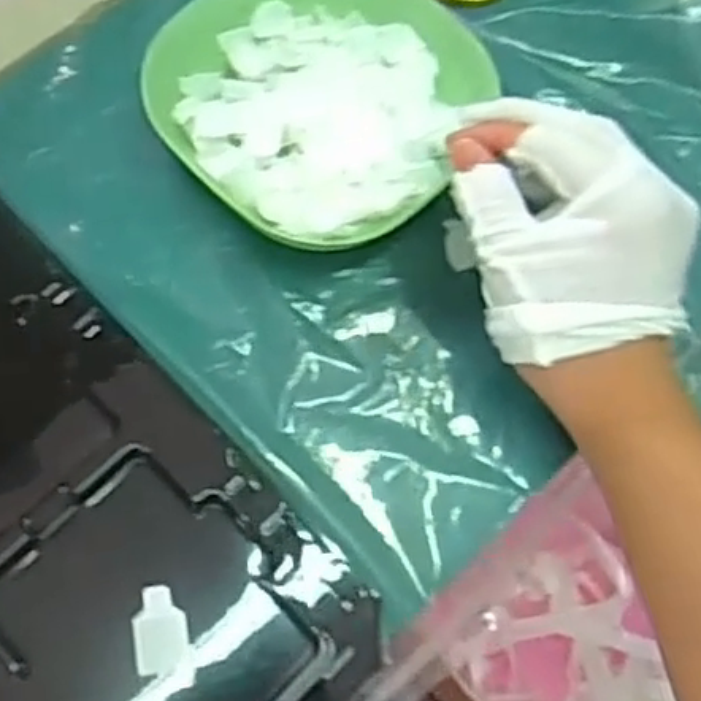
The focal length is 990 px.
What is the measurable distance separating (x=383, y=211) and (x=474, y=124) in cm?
5.8

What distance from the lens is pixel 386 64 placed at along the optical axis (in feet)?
1.530

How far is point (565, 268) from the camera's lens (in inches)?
14.49

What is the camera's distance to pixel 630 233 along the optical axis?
1.212 ft

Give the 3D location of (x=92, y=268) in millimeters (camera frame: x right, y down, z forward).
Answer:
(-110, -35, 410)

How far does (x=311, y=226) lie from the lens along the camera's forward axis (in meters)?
0.421

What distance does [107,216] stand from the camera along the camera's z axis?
1.395ft

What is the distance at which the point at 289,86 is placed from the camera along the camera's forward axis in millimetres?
454

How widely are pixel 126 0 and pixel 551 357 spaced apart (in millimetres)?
278

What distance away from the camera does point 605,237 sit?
1.208 feet

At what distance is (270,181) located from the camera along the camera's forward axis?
430mm

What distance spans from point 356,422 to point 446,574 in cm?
6.8

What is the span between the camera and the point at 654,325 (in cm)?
37.2

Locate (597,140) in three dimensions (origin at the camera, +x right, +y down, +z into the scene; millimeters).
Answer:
(91, -80, 378)

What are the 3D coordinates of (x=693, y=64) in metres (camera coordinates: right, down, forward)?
(0.163, -0.139, 0.486)
